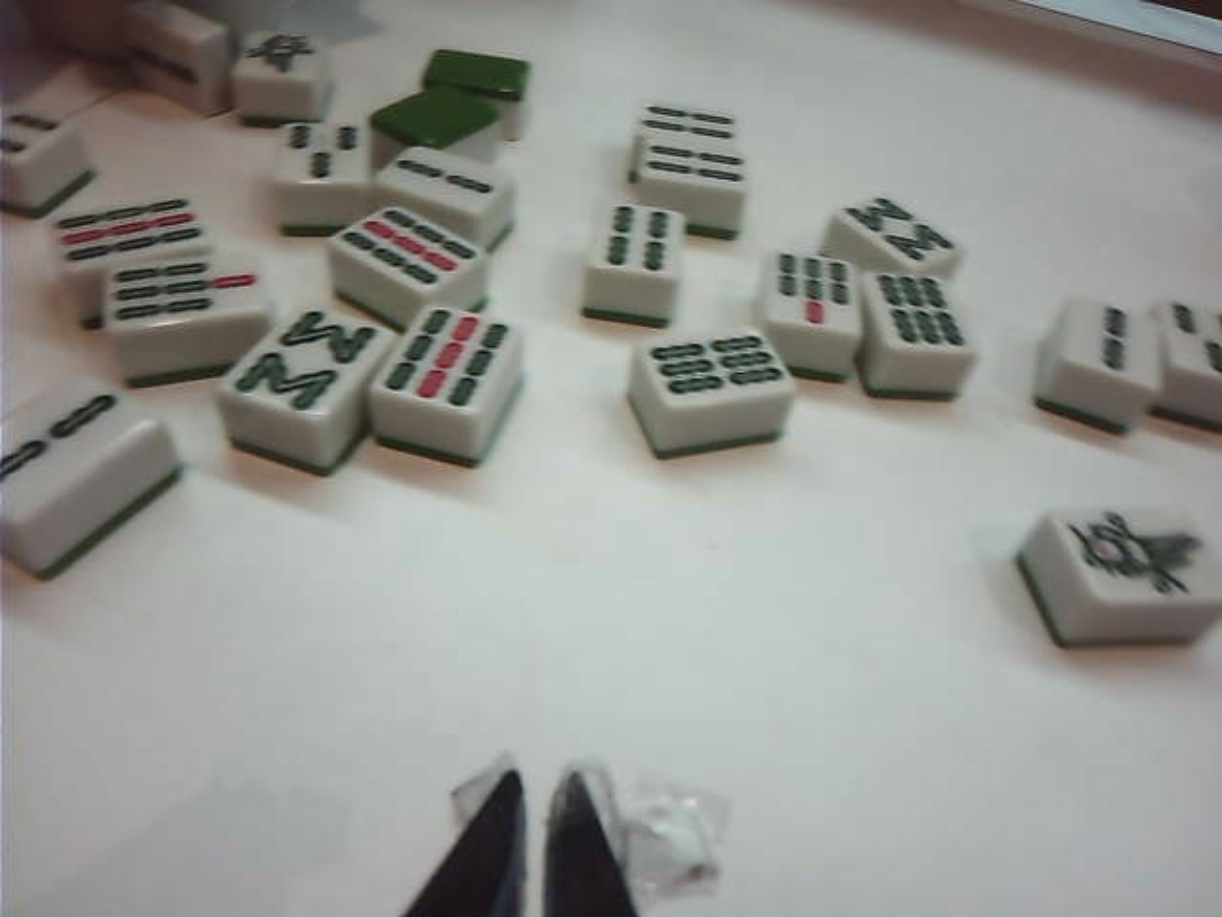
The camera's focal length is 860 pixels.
(1) How distant is the white table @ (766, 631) from the mahjong tile @ (711, 390) in centimeters? Format: JSON
Solution: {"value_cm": 7.2}
(2) How far off is the mahjong tile from whoever took this picture in centimeters? Format: JSON
Solution: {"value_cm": 25.5}
(3) Give your best guess for how wide the mahjong tile is. (Unit: centimeters) Format: JSON
Solution: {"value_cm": 4.9}
(4) What's the depth to the white table in centimeters? Format: JSON
Solution: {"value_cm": 22.5}
